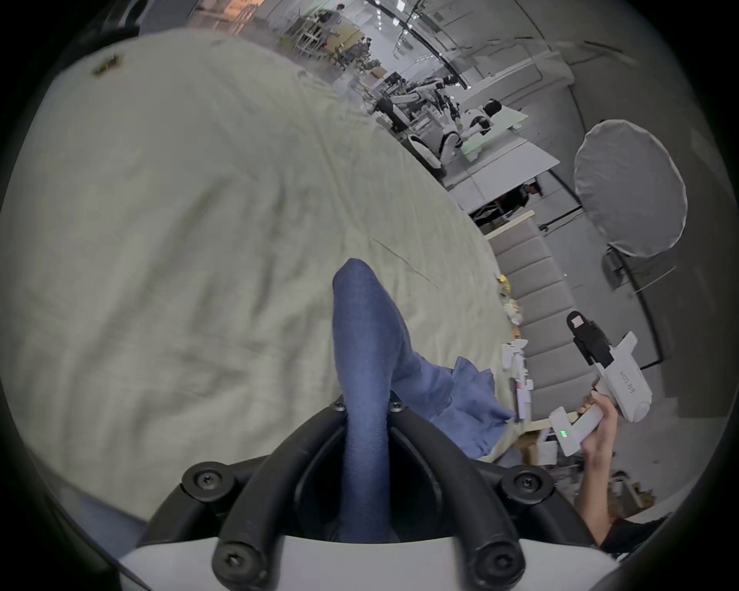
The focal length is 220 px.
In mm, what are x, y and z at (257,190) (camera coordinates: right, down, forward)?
(-125, -119, 206)

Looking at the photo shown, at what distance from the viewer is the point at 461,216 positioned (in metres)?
0.989

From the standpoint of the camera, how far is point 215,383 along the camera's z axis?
12.2cm

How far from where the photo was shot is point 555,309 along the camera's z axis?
0.819m

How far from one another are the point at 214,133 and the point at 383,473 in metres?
0.360

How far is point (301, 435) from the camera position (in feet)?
0.220

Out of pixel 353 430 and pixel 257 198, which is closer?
pixel 353 430

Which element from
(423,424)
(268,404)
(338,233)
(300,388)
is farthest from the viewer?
(338,233)

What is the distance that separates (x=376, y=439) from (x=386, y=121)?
11.709 feet

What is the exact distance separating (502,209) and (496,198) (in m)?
1.535

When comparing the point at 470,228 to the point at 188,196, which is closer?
the point at 188,196

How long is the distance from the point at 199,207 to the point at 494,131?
4389 mm

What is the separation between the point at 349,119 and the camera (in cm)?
51.7

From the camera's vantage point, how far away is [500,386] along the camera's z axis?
52.8 centimetres

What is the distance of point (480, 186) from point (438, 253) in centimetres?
309.0

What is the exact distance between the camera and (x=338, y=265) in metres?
0.254

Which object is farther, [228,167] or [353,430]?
[228,167]

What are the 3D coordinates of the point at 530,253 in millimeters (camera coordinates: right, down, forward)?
(907, -242, 1011)

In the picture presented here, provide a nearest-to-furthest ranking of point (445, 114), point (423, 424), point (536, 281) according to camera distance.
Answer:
point (423, 424)
point (536, 281)
point (445, 114)

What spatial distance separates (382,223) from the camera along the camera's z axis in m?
0.370

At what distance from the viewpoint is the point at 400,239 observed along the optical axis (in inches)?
15.56

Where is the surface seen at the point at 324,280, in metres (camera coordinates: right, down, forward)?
(-0.049, -0.017, 0.231)

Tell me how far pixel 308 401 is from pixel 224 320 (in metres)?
0.094
